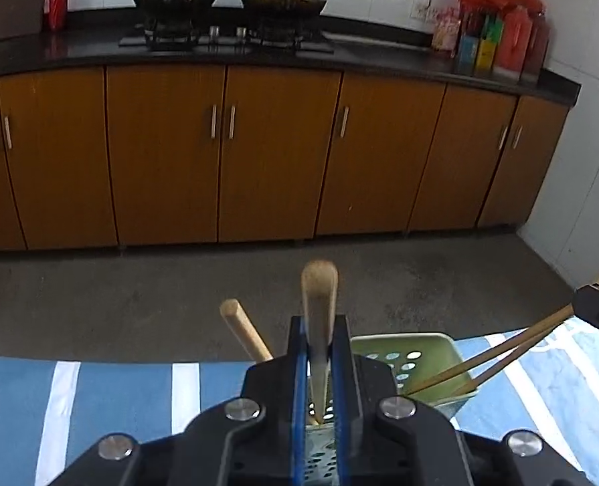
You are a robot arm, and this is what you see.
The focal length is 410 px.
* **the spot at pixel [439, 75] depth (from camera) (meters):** 1.300
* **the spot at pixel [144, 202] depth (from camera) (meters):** 1.323
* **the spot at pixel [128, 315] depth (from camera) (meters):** 1.221
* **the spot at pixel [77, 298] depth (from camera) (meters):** 1.236
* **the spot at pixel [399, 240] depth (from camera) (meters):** 1.761
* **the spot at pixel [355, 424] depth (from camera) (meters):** 0.075
